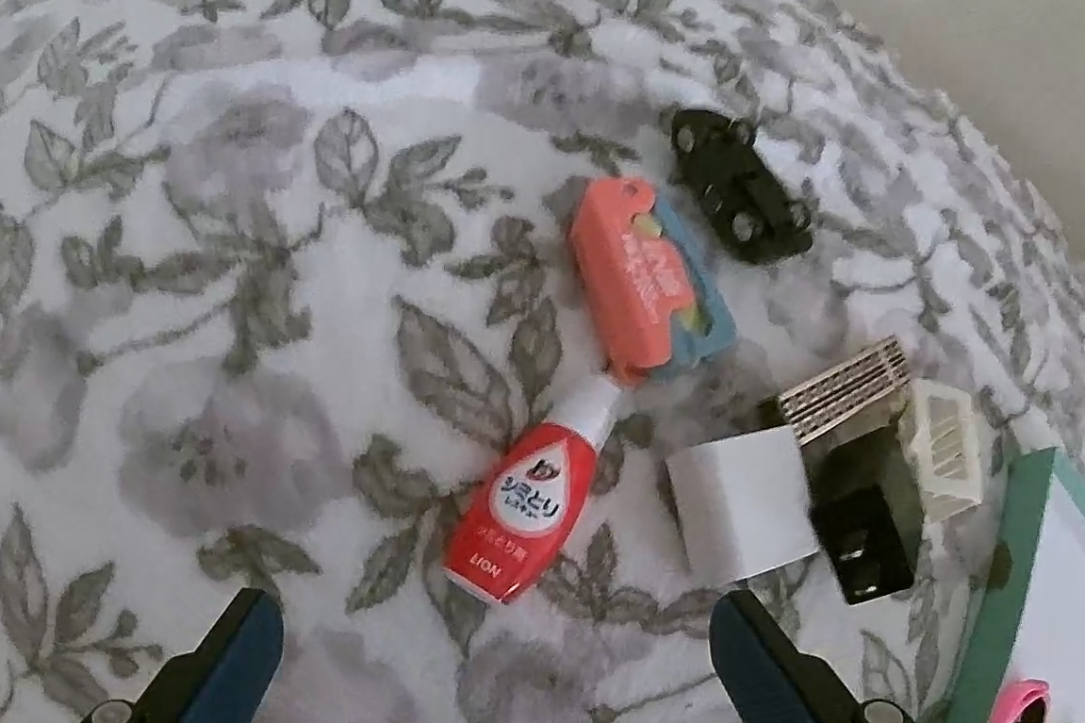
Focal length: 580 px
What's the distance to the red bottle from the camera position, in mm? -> 156 millimetres
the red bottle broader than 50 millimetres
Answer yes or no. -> no
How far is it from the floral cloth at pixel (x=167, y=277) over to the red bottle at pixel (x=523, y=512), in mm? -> 145 millimetres
